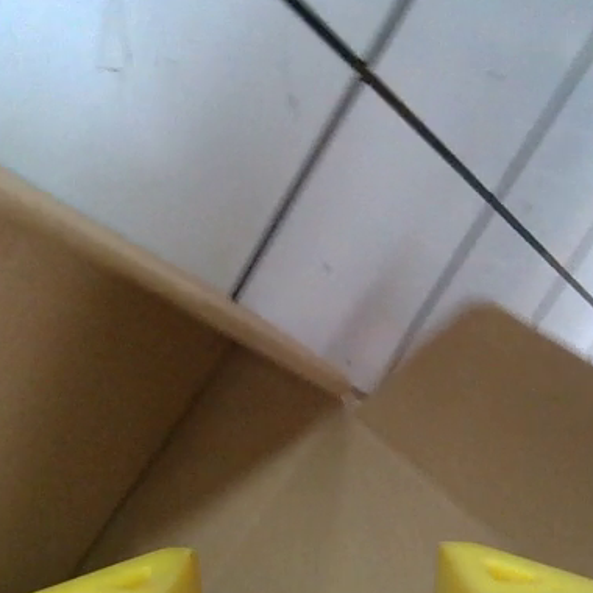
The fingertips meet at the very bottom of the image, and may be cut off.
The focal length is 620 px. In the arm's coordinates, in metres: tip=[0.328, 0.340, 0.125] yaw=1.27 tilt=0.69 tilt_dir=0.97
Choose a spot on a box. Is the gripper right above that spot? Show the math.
Box: at (36, 408)
Where the gripper would land: (52, 289)
Error right in the picture ≈ -0.013 m
Error up in the picture ≈ -0.035 m
Picture right, in the arm's axes = (cos(yaw), sin(yaw)) = (cos(1.27), sin(1.27)) = (0.296, 0.955)
Picture up, in the arm's axes = (-sin(yaw), cos(yaw)) = (-0.955, 0.296)
Move = error right × picture right + error up × picture up = -0.013 × (0.296, 0.955) + (-0.035) × (-0.955, 0.296) = (0.030, -0.023) m
Target = tip + move = (0.328, 0.340) + (0.030, -0.023) = (0.358, 0.317) m
Distance to move = √(0.030² + (-0.023)²) = 0.038 m
Lined up (within 0.02 m)? 0.038 ≥ 0.02, so no
